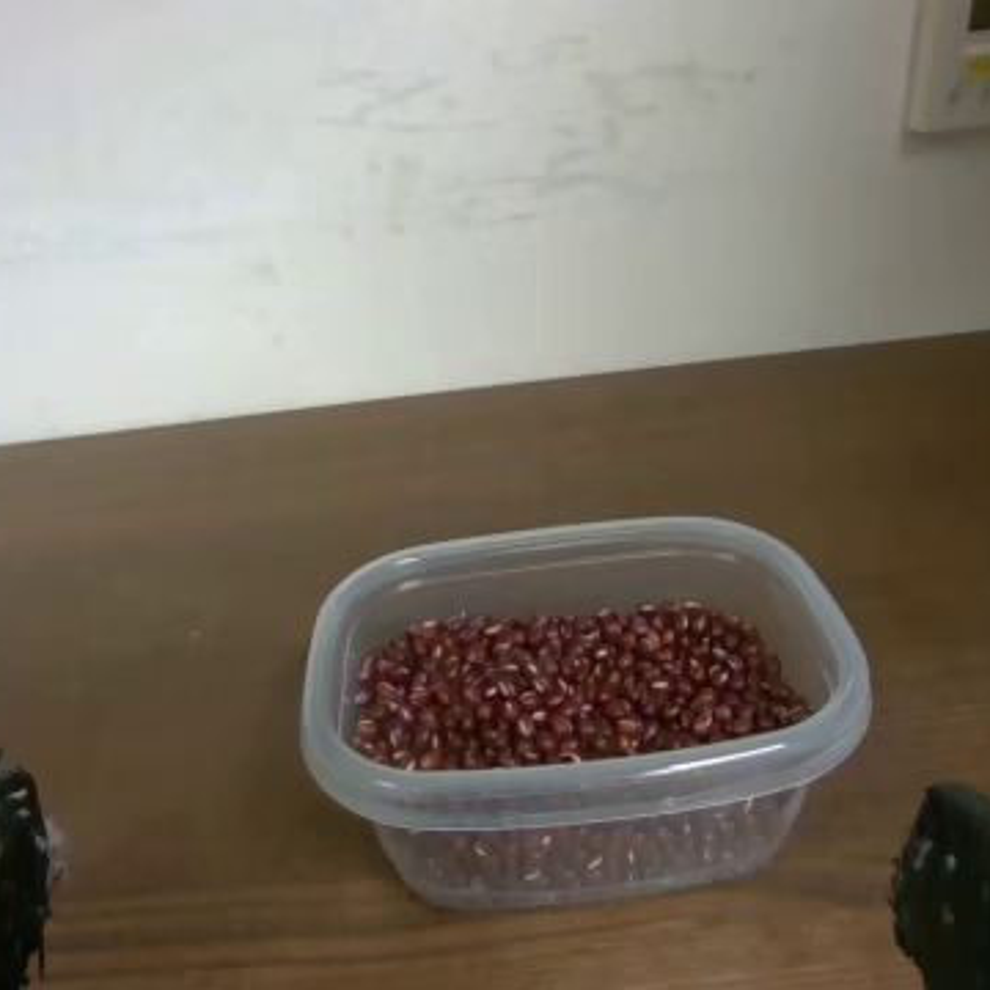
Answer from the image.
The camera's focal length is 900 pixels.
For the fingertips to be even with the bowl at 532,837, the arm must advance 11.0 centimetres.
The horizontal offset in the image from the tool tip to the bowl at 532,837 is 1.2 centimetres right.
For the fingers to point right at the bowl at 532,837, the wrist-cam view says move down.
